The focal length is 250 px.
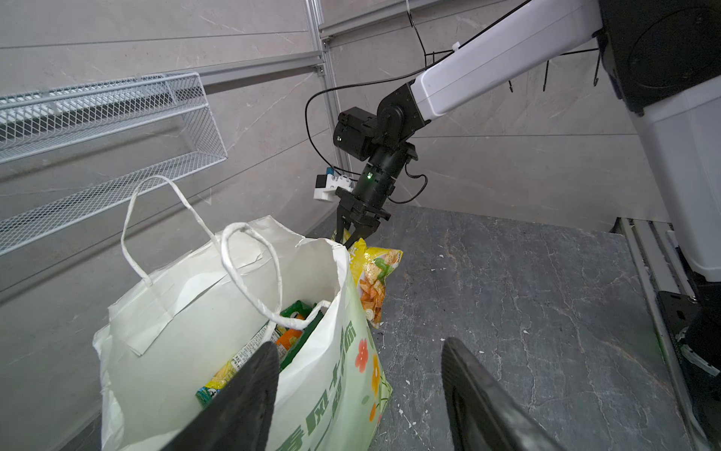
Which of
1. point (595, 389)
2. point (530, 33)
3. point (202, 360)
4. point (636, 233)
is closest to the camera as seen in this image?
point (530, 33)

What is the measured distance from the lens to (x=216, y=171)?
54.7 centimetres

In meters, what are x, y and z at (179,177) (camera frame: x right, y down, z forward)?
(-0.278, -0.051, 0.388)

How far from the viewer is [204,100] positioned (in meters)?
0.40

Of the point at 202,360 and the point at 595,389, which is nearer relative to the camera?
the point at 202,360

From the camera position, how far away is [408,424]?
1.055 feet

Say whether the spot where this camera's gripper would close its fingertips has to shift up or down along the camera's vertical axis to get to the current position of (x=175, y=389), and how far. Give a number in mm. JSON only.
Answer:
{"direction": "down", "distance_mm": 115}

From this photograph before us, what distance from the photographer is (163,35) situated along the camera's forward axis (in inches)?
17.38

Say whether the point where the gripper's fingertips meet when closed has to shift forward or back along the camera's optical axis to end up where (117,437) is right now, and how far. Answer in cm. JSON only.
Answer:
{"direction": "forward", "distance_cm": 3.6}

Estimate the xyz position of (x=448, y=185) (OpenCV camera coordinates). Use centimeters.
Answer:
(26.1, -7.7, 74.3)

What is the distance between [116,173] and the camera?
0.42 m

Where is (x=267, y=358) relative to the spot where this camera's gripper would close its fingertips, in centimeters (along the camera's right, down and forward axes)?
(-2.9, -0.8, -1.4)

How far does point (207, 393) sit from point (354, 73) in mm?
743

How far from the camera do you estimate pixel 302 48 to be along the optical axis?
69.4 cm

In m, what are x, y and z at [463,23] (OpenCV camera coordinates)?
(0.224, -0.387, 0.548)

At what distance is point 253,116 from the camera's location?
0.60 metres

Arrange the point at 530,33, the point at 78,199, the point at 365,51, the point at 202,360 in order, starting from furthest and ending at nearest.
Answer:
the point at 365,51
the point at 78,199
the point at 202,360
the point at 530,33

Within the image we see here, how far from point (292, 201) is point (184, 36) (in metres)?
0.40

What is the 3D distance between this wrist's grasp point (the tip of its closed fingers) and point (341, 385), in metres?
0.14

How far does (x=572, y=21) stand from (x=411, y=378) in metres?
0.43

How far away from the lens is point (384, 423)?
12.88 inches

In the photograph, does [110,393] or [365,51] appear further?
[365,51]

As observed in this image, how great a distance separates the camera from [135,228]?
17.58 inches

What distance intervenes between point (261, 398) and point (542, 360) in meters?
0.42

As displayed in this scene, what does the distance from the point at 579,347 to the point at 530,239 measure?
243mm

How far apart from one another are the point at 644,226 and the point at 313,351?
0.73 meters
